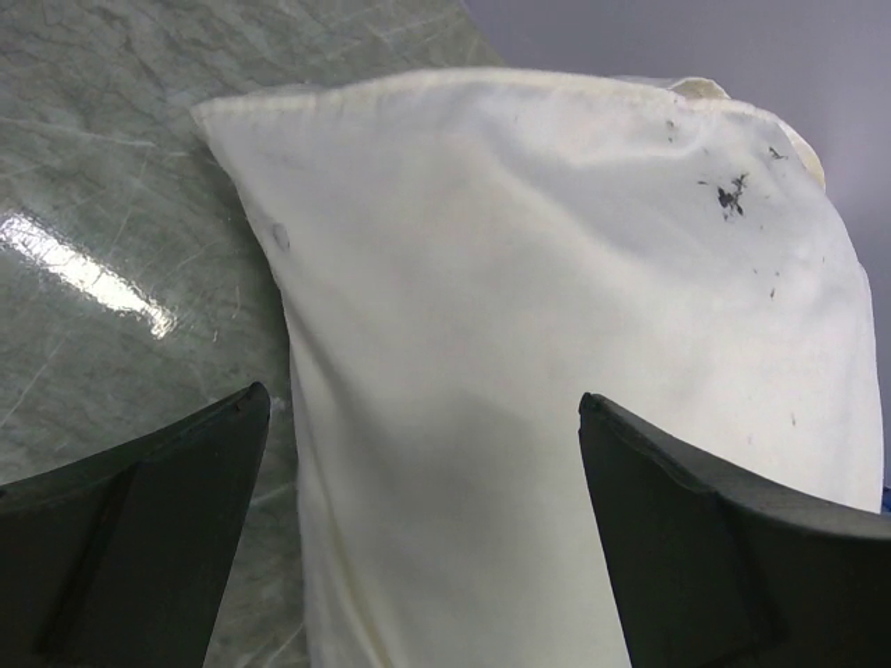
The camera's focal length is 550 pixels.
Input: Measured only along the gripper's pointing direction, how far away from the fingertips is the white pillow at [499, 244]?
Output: The forward offset of the white pillow at [499, 244] from the gripper's fingertips along the tool axis is 8.5 centimeters.
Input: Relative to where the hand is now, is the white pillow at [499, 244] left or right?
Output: To center on the white pillow at [499, 244], the arm must translate right.
